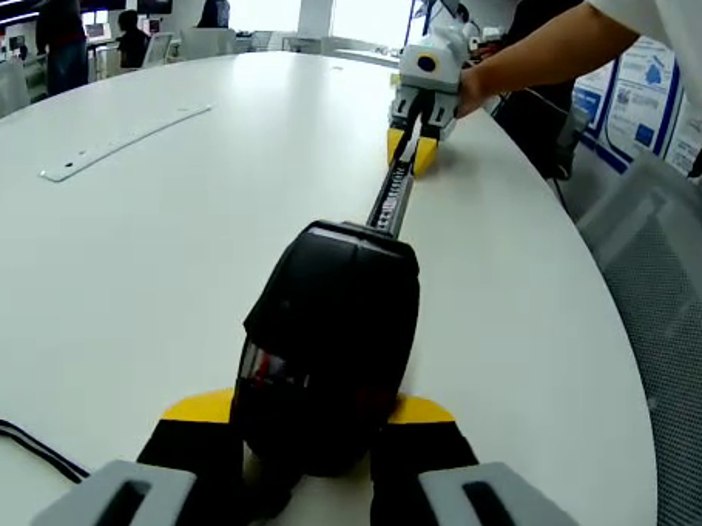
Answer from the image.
| the point at (226, 156) observed depth (centimeters) | 31.6 |
| the point at (474, 171) distance from viewpoint (centimeters) | 42.1 |
| the point at (90, 139) rearward offset from the point at (349, 474) (centimeters) | 19.6 |
